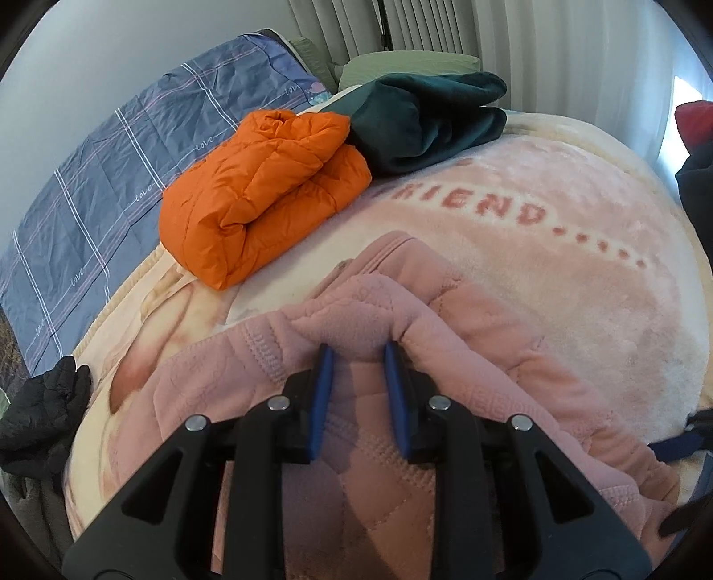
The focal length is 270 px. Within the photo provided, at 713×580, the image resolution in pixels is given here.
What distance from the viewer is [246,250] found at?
232mm

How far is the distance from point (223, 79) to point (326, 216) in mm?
898

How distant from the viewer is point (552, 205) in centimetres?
19.2

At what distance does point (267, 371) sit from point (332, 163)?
224 mm

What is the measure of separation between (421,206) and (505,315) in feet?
0.498

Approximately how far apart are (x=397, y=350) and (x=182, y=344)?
0.722ft

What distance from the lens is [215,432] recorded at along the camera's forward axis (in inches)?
2.65

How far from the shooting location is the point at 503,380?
0.093m

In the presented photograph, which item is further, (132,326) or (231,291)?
(132,326)

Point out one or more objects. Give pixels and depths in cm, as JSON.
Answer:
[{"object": "pink quilted fleece garment", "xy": [445, 361], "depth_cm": 10.6}, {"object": "pale pink plush blanket", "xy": [556, 277], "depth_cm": 16.0}]

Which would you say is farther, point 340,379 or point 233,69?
point 233,69

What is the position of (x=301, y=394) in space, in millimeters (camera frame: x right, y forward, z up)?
(-18, 84, -36)

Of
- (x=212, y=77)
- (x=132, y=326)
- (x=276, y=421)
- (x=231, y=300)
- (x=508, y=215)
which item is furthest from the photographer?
(x=212, y=77)

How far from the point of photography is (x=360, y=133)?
270 millimetres

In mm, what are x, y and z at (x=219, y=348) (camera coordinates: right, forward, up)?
(-68, 121, -31)

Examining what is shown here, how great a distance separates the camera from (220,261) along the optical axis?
213 millimetres

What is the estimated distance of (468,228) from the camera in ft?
0.685

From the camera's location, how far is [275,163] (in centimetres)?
22.4
